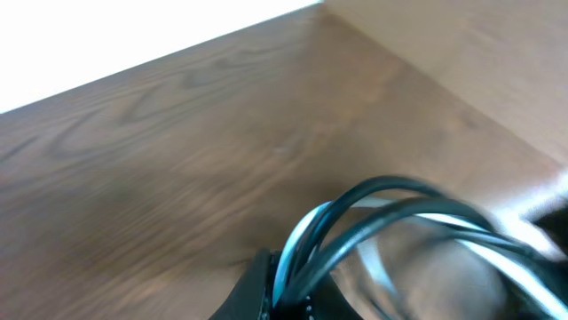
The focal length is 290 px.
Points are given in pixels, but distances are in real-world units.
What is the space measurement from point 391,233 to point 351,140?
0.633 ft

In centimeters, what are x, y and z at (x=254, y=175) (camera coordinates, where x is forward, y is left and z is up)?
(46.4, 5.1, -2.4)

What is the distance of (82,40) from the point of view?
0.431 meters

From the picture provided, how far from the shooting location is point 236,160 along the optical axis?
1.548ft

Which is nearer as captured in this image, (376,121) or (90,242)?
(90,242)

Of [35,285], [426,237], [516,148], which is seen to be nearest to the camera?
[35,285]

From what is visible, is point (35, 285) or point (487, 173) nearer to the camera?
point (35, 285)

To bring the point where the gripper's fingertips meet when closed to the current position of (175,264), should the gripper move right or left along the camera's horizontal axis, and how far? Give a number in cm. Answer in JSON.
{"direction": "left", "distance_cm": 13.7}

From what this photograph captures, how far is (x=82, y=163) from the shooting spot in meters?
0.402

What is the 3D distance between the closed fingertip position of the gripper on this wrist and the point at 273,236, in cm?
32.6

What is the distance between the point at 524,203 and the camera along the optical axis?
595 millimetres

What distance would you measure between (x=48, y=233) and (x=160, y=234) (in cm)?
12.6

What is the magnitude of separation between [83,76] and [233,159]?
0.283 meters

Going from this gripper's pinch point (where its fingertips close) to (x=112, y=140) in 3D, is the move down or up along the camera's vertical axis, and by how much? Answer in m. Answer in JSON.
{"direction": "up", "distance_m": 0.064}

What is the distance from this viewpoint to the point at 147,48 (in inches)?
20.77

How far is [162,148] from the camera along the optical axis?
44.9 cm

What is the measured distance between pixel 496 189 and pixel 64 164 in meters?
0.775

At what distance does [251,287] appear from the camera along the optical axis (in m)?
0.066

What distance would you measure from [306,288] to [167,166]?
411 mm

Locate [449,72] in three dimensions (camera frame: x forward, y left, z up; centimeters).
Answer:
(75.1, -42.9, 23.1)

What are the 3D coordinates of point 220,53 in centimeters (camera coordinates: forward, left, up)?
(62.0, 14.1, 23.0)

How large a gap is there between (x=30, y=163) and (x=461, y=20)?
880 millimetres

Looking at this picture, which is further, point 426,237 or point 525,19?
point 525,19

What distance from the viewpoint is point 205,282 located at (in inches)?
13.99

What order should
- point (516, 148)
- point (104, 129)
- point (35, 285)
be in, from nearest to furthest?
1. point (35, 285)
2. point (104, 129)
3. point (516, 148)

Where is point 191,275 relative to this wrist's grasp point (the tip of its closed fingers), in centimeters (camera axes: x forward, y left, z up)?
(26.1, 11.7, -10.8)

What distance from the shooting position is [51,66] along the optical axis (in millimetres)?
420
